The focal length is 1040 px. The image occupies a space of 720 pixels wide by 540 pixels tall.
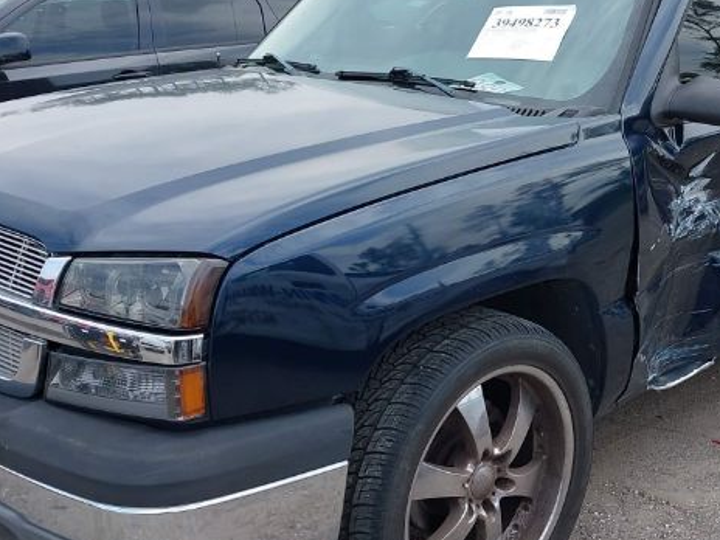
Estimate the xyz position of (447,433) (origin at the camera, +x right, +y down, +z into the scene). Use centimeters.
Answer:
(22, 41, 263)

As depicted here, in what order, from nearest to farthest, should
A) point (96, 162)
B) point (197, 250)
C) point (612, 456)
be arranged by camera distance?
point (197, 250), point (96, 162), point (612, 456)

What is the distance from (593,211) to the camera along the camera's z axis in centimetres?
272

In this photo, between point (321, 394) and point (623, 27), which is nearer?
point (321, 394)

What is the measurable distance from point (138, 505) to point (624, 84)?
176 centimetres

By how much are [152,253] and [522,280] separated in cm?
92

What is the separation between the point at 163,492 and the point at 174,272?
43 cm

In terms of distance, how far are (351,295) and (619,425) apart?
2128mm

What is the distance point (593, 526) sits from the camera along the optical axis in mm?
3286

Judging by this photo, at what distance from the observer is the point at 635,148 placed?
2851 millimetres

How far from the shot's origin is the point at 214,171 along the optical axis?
96.0 inches

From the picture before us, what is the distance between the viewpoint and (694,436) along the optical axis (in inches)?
154

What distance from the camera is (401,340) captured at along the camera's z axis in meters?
2.37

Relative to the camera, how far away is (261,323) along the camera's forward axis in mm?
2154

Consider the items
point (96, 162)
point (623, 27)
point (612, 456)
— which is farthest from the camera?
point (612, 456)

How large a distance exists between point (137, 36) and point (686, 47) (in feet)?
15.7

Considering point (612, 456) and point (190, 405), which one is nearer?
point (190, 405)

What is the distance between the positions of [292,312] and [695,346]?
1.63 metres

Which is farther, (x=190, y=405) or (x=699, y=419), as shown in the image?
(x=699, y=419)

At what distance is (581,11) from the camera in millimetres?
3115

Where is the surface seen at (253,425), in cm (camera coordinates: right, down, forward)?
(-22, 32, 218)

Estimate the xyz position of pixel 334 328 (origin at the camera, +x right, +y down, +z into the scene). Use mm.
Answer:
(-53, 123, 2219)

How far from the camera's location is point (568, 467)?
280 cm
